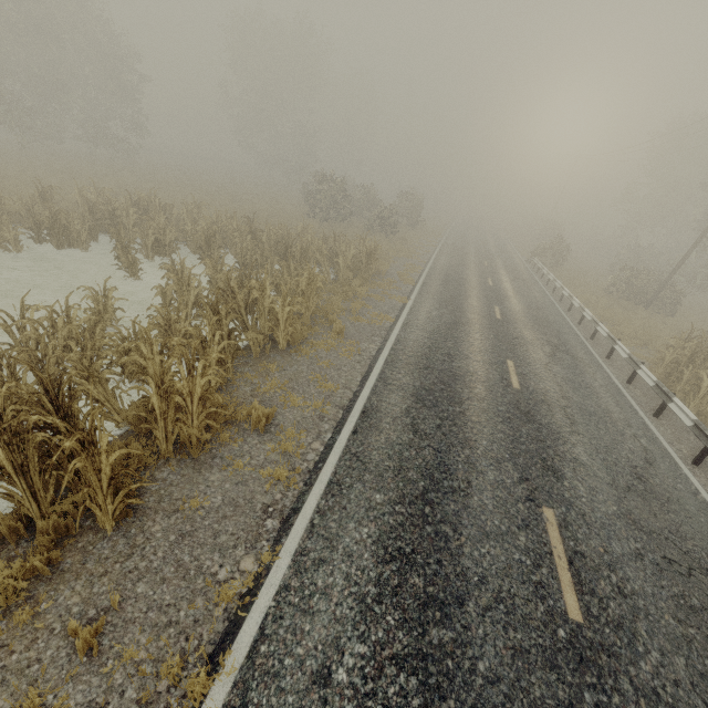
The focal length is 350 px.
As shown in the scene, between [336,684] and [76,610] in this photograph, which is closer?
[336,684]

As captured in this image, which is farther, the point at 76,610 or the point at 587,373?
the point at 587,373

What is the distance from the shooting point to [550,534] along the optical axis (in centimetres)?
543

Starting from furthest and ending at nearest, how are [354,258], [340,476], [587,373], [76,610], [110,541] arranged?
1. [354,258]
2. [587,373]
3. [340,476]
4. [110,541]
5. [76,610]

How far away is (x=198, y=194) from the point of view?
1034 inches

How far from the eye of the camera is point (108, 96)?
2981 centimetres

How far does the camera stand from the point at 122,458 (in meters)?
5.10

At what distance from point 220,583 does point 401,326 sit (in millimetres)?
9154

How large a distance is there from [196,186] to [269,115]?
17.8 m

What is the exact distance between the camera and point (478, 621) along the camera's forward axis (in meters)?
4.14

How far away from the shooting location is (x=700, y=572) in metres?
5.44

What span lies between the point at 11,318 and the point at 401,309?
36.2 ft

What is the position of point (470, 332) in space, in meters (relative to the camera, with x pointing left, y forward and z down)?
(-4.13, 12.52, -0.76)

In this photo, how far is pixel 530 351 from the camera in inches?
474

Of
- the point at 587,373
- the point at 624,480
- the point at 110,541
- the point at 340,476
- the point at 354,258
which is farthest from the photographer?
the point at 354,258

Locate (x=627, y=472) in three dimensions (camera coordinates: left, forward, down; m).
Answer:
(-5.60, 7.25, 2.43)

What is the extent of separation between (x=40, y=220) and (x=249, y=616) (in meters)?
15.4

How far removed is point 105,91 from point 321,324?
34.7 meters

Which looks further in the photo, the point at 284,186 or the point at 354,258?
the point at 284,186

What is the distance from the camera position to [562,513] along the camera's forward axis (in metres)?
5.86

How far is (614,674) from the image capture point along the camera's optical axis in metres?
3.93

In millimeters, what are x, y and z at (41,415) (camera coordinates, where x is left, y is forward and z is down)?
(3545, 4016, 696)
